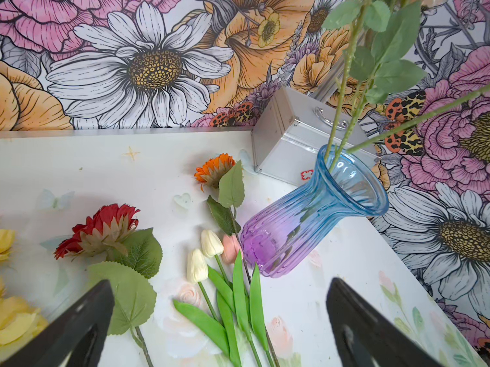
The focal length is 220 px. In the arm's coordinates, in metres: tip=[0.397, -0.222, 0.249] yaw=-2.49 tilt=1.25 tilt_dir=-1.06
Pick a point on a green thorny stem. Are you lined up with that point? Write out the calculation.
Green thorny stem: at (434, 113)
Where the gripper would land, going straight down: (142, 351)
Offset right in the picture: about 0.342 m
Offset up in the picture: about 0.265 m
Picture right, in the arm's axes = (cos(yaw), sin(yaw)) = (cos(-2.49), sin(-2.49)) = (-0.795, -0.606)
Picture up, in the arm's axes = (-sin(yaw), cos(yaw)) = (0.606, -0.795)
Move = offset right * picture right + offset up * picture up = 0.342 * (-0.795, -0.606) + 0.265 * (0.606, -0.795) = (-0.111, -0.418) m
New position = tip + move = (0.397, -0.222) + (-0.111, -0.418) = (0.286, -0.640) m
Length of the move = sqrt((-0.111)^2 + (-0.418)^2) = 0.432 m
Lined up (within 0.02 m)? 0.432 >= 0.02, so no
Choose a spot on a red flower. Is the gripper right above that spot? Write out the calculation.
Red flower: at (111, 224)
Where the gripper would land, going straight down: (142, 351)
Offset right in the picture: about -0.072 m
Offset up in the picture: about 0.108 m
Picture right, in the arm's axes = (cos(yaw), sin(yaw)) = (cos(-2.49), sin(-2.49)) = (-0.795, -0.606)
Picture up, in the arm's axes = (-sin(yaw), cos(yaw)) = (0.606, -0.795)
Move = offset right * picture right + offset up * picture up = -0.072 * (-0.795, -0.606) + 0.108 * (0.606, -0.795) = (0.123, -0.042) m
New position = tip + move = (0.397, -0.222) + (0.123, -0.042) = (0.520, -0.264) m
Length of the move = sqrt(0.123^2 + (-0.042)^2) = 0.130 m
Lined up (within 0.02 m)? 0.130 >= 0.02, so no
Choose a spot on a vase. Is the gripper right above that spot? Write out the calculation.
Vase: at (282, 234)
Where the gripper would land, going straight down: (142, 351)
Offset right in the picture: about 0.163 m
Offset up in the picture: about 0.131 m
Picture right, in the arm's axes = (cos(yaw), sin(yaw)) = (cos(-2.49), sin(-2.49)) = (-0.795, -0.606)
Picture up, in the arm's axes = (-sin(yaw), cos(yaw)) = (0.606, -0.795)
Move = offset right * picture right + offset up * picture up = 0.163 * (-0.795, -0.606) + 0.131 * (0.606, -0.795) = (-0.050, -0.203) m
New position = tip + move = (0.397, -0.222) + (-0.050, -0.203) = (0.347, -0.425) m
Length of the move = sqrt((-0.050)^2 + (-0.203)^2) = 0.209 m
Lined up (within 0.02 m)? 0.209 >= 0.02, so no
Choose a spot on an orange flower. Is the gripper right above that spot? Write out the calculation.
Orange flower: at (208, 174)
Where the gripper would land, going straight down: (142, 351)
Offset right in the picture: about 0.057 m
Offset up in the picture: about 0.250 m
Picture right, in the arm's axes = (cos(yaw), sin(yaw)) = (cos(-2.49), sin(-2.49)) = (-0.795, -0.606)
Picture up, in the arm's axes = (-sin(yaw), cos(yaw)) = (0.606, -0.795)
Move = offset right * picture right + offset up * picture up = 0.057 * (-0.795, -0.606) + 0.250 * (0.606, -0.795) = (0.106, -0.233) m
New position = tip + move = (0.397, -0.222) + (0.106, -0.233) = (0.503, -0.455) m
Length of the move = sqrt(0.106^2 + (-0.233)^2) = 0.256 m
Lined up (within 0.02 m)? 0.256 >= 0.02, so no
